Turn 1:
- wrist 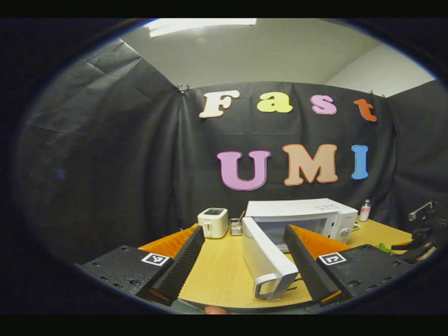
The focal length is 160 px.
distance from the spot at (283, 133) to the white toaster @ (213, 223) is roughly 0.656 m
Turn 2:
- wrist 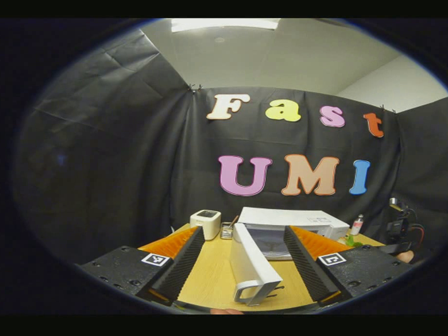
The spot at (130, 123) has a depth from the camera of 0.632 m.
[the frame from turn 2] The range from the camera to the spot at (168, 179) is 0.921 m.
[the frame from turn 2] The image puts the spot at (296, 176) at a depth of 0.755 m.
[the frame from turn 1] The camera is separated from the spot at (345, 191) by 0.719 m.
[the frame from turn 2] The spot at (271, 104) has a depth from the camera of 0.818 m.
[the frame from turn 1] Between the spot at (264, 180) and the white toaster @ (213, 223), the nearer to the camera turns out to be the white toaster @ (213, 223).
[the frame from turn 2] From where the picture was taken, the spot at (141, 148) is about 0.718 m away.
